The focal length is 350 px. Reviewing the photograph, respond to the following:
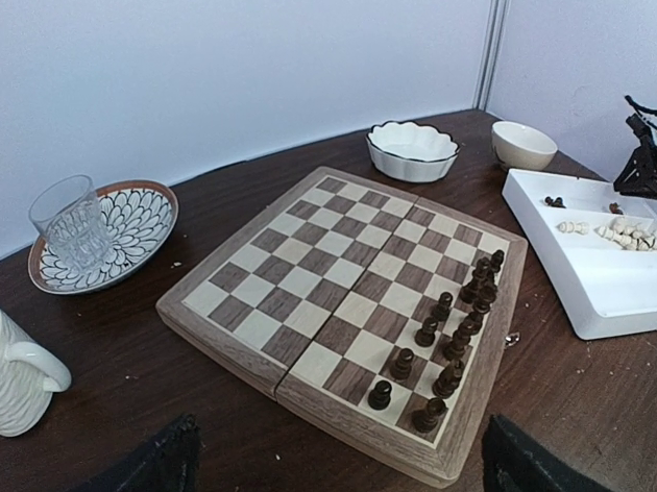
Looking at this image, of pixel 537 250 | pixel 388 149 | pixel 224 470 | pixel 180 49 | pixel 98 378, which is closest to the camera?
pixel 224 470

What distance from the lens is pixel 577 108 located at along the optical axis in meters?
0.596

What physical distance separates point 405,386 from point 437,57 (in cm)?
68.2

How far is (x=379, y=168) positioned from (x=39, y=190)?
508mm

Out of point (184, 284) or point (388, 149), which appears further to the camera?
point (388, 149)

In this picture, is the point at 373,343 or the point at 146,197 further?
the point at 146,197

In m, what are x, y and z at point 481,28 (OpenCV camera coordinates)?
(0.355, -0.516, 0.666)

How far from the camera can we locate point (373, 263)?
0.334m

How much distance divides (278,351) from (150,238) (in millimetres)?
232

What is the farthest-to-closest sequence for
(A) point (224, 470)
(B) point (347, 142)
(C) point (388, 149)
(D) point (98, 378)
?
1. (B) point (347, 142)
2. (C) point (388, 149)
3. (D) point (98, 378)
4. (A) point (224, 470)

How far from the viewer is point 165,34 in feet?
1.256

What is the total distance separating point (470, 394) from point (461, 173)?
0.380 meters

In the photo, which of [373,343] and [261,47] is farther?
[261,47]

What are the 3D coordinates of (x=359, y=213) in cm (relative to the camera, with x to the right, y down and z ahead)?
(3.5, -3.7, 39.3)

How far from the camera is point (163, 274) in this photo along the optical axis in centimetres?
35.5

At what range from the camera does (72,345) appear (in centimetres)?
28.1

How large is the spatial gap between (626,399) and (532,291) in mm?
159

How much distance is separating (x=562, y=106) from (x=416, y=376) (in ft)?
2.375

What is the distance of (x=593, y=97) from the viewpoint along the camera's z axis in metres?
0.548

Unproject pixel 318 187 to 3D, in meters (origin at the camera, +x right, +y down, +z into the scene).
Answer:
(-0.012, -0.073, 0.434)

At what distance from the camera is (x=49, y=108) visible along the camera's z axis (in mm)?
343

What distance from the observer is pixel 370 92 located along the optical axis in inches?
24.54

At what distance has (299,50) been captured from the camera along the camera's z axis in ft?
1.656
